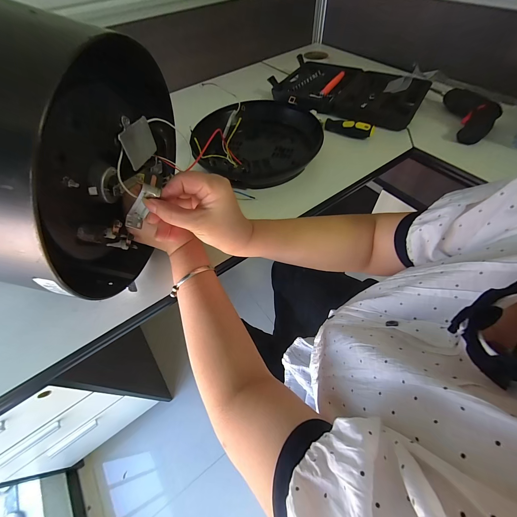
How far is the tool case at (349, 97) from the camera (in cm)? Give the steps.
Edge pixels: (268, 79), (419, 108)
Actual size ≈ 37.1 cm
Apparent size = sqrt((419 - 268)^2 + (108 - 79)^2) = 154 px
Focal length ≈ 240 px
Distance = focal length * actual size / apparent size = 240 * 37.1 / 154 = 57.8 cm
